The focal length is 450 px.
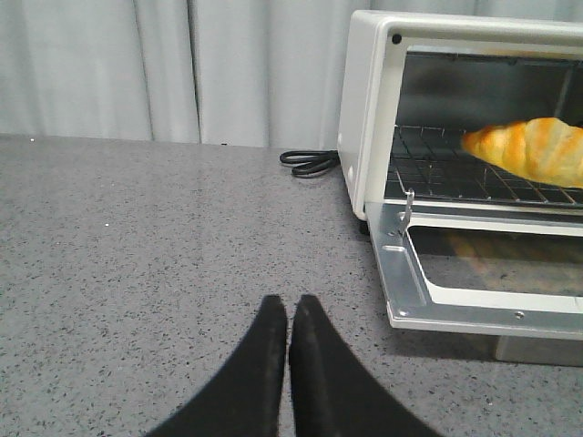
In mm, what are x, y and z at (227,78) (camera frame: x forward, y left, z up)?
(656, 94, 177)

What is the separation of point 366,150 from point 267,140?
1.069ft

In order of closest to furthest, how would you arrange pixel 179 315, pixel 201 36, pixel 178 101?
1. pixel 179 315
2. pixel 201 36
3. pixel 178 101

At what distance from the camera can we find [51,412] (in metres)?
0.251

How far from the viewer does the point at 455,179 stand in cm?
55.0

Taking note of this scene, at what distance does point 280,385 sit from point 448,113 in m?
0.527

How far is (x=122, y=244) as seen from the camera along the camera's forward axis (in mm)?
416

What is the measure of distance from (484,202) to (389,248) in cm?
13.5

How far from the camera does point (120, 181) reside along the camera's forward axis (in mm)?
548

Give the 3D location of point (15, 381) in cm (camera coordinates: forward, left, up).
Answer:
(26.9, 16.4, -10.8)

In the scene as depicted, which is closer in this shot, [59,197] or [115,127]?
[59,197]

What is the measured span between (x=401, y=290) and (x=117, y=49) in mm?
539

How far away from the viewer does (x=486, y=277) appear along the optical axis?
39.4 centimetres

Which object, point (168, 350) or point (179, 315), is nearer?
point (168, 350)

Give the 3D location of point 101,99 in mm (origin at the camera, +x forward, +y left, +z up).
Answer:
(673, 283, 150)

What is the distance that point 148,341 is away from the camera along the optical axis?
30.4cm

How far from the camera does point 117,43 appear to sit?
2.092ft

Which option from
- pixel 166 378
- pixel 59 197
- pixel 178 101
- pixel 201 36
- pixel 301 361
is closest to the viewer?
pixel 301 361

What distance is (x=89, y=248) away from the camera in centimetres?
40.8

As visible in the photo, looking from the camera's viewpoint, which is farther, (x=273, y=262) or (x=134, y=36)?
(x=134, y=36)

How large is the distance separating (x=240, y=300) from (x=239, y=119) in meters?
0.392

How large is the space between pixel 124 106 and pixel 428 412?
59.1 cm

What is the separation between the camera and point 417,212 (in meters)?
0.406
